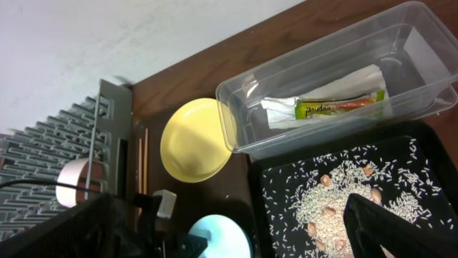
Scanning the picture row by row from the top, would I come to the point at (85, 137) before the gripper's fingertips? Yes.
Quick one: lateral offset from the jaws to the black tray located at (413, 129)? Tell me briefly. From here, 272 millimetres to the right.
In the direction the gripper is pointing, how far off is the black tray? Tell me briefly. 236 millimetres more.
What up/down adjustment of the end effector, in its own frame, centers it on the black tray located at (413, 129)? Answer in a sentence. Move the gripper 70 millimetres down.
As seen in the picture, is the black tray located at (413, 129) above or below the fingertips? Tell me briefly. In the picture, the black tray located at (413, 129) is above the fingertips.
